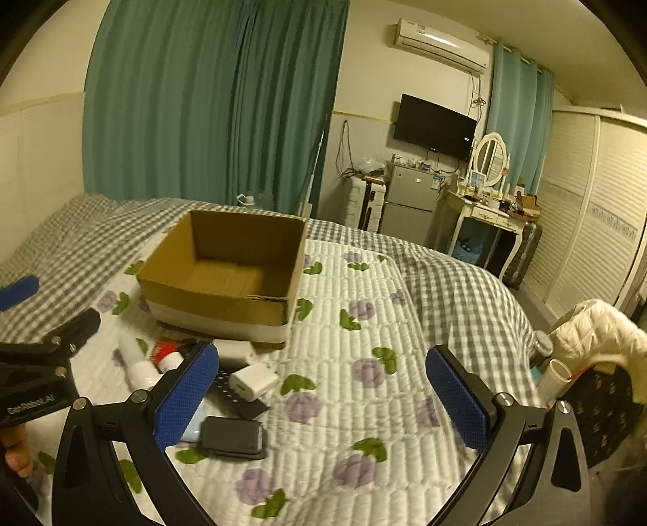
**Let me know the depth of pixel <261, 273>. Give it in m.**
0.470 m

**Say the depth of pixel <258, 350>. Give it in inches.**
13.9 in

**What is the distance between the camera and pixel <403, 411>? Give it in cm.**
24.1 cm

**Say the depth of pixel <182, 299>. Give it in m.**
0.282 m

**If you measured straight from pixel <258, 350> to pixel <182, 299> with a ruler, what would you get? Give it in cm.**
13.7 cm

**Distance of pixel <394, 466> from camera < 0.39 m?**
yes

